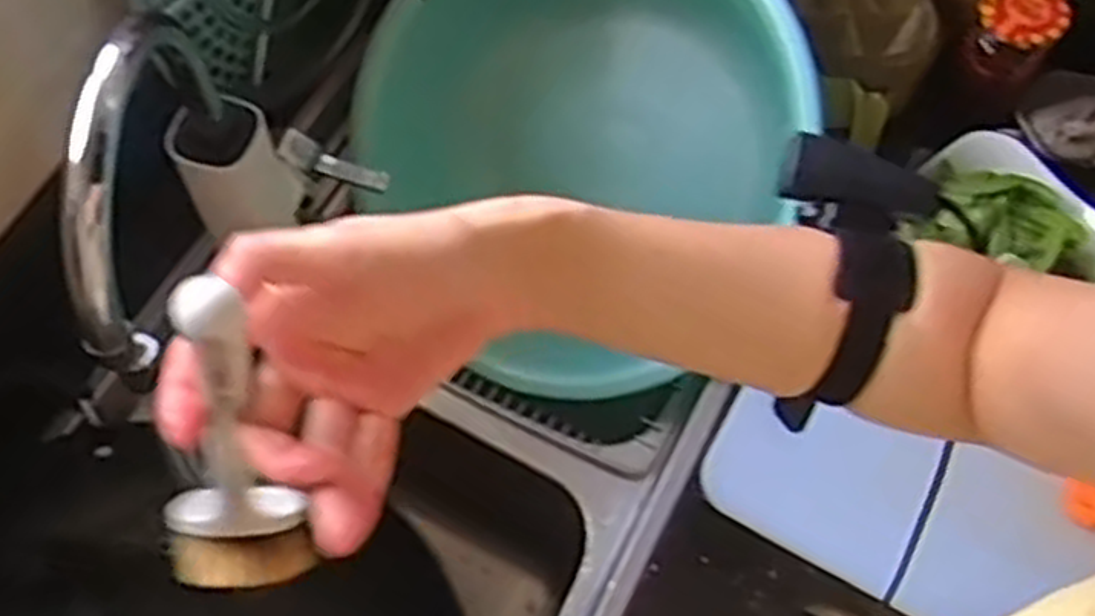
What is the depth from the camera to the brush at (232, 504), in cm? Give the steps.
Edges: (188, 278), (250, 589)
Physical size parallel to the image plane ≈ 12.2 cm
Size in pixels = √((250 - 188)² + (589 - 278)²) = 317 px
Focal length ≈ 1090 px
Depth = focal length × physical size / size in pixels = 1090 × 12.2 / 317 = 41.9 cm
